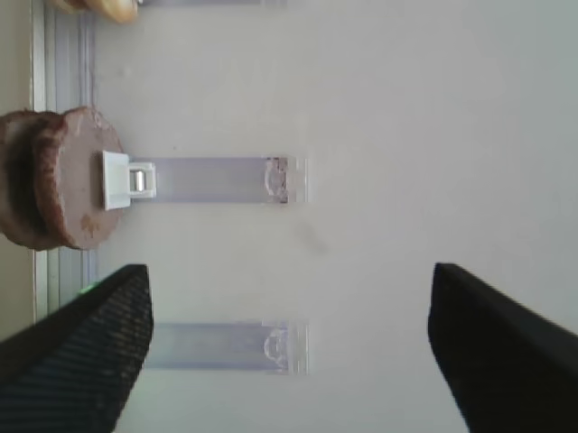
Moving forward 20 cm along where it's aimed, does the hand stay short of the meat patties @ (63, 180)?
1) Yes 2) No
2
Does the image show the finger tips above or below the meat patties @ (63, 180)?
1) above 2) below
2
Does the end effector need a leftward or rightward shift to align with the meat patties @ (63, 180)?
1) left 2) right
1
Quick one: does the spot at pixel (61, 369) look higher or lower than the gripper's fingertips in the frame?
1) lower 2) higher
1
